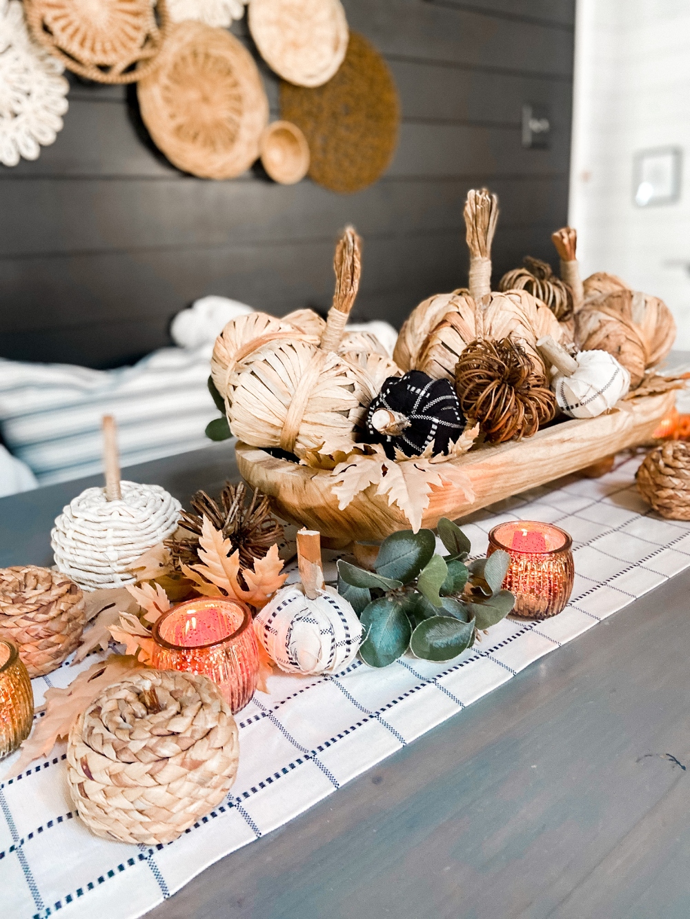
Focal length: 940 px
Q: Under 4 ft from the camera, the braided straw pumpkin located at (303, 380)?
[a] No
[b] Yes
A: b
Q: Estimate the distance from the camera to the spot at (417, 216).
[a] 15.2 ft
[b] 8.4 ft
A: b
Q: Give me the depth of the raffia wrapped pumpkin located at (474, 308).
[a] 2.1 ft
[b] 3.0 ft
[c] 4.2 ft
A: b
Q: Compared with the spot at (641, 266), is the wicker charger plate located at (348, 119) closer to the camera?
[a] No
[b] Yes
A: b
